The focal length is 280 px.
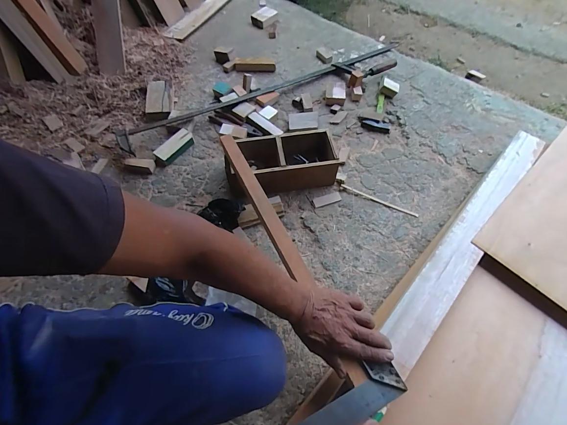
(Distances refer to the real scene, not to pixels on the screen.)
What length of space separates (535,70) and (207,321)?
1575 millimetres

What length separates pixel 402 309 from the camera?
1.794ft

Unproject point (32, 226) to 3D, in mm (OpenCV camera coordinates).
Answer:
(-168, 10, 191)

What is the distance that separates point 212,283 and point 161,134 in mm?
712

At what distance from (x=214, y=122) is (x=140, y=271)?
767 millimetres

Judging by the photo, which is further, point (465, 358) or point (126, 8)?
point (126, 8)

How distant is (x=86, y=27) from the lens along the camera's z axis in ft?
3.399

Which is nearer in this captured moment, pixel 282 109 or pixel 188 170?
pixel 188 170

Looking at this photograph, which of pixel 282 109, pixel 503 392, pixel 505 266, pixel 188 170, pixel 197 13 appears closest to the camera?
pixel 503 392

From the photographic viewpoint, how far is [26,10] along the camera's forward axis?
90.1 centimetres

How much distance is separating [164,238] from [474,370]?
58.3cm

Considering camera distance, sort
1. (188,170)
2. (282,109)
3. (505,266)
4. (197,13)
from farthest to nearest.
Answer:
1. (197,13)
2. (282,109)
3. (188,170)
4. (505,266)

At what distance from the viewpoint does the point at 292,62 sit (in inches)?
43.58

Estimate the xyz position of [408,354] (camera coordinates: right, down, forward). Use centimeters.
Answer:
(22.3, 25.4, 50.9)

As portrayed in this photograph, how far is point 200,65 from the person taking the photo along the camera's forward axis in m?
1.090

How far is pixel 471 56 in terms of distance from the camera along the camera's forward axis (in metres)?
1.278

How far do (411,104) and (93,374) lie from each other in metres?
1.069

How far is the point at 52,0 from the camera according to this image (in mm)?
969

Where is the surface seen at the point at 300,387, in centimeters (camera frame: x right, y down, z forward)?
(3.5, 35.1, 57.1)

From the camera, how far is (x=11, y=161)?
18.2 centimetres

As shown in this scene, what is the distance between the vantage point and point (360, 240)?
729 mm

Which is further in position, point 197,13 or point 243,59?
point 197,13

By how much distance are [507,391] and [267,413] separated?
0.433 meters
